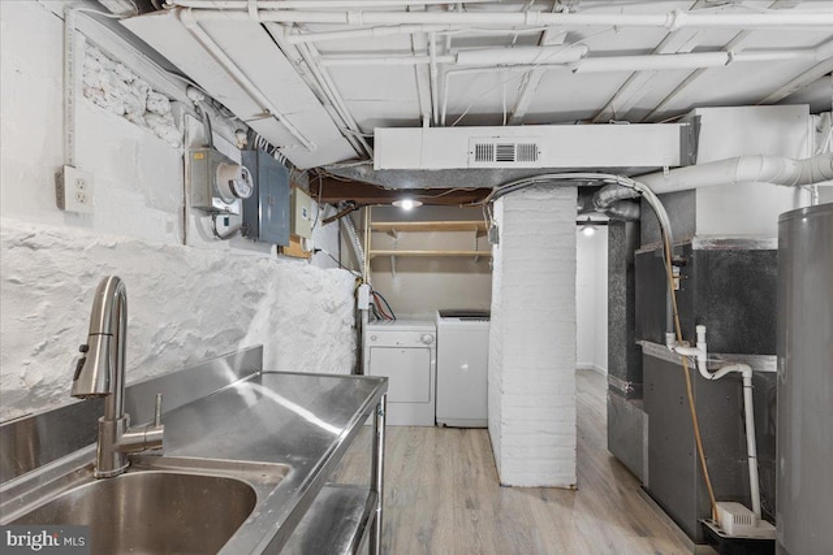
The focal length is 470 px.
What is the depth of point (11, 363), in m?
1.281
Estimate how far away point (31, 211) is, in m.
1.354
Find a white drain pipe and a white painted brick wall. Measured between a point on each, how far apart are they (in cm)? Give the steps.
White drain pipe: at (746, 402), depth ≈ 221.3 cm
White painted brick wall: at (535, 338), depth ≈ 289.7 cm
Gap across the image ≈ 85.2 cm
Depth gap = 289.7 - 221.3 = 68.4 cm
Distance = √(gap across the image² + depth gap²) = √(85.2² + 68.4²) = 109.3 cm
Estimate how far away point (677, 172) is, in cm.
239.5
